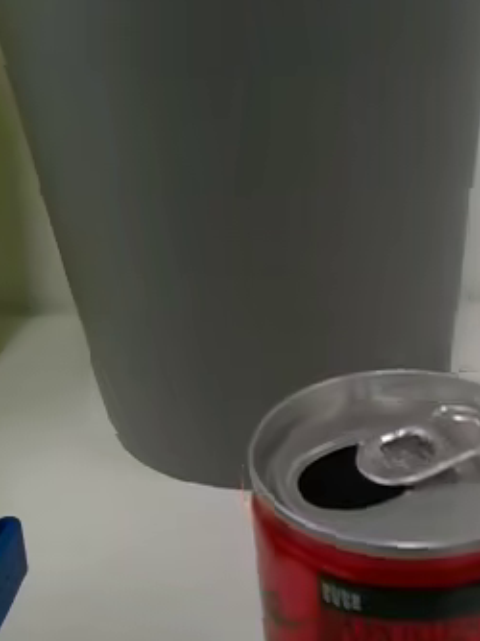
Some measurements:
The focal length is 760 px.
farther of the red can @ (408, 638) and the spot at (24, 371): spot at (24, 371)
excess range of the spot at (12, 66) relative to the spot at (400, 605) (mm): 152
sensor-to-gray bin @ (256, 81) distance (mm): 217
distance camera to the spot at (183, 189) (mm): 237
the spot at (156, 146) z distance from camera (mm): 232
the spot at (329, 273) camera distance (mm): 251
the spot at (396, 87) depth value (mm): 228
